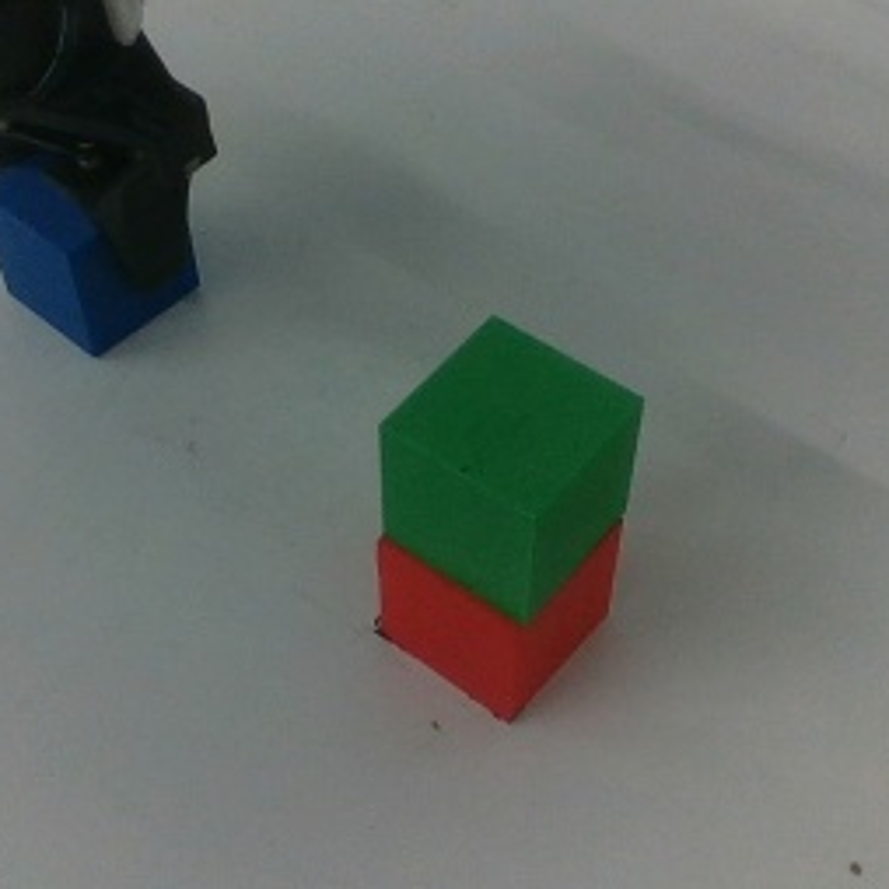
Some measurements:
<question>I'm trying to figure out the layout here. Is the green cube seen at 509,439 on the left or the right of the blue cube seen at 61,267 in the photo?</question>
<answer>Right.</answer>
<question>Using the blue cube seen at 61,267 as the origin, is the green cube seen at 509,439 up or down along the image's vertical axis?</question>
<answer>Down.</answer>
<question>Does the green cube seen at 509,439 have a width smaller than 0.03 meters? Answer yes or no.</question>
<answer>No.</answer>
